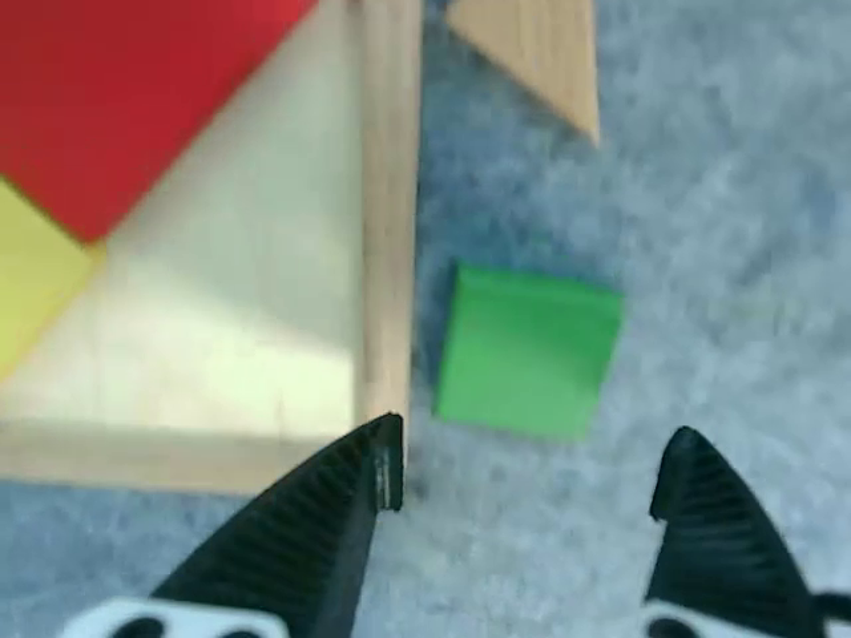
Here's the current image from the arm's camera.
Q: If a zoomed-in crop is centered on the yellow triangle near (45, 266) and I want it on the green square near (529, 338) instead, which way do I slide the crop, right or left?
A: right
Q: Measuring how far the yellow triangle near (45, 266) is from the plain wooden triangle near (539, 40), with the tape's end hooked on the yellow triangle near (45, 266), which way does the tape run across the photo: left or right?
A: right
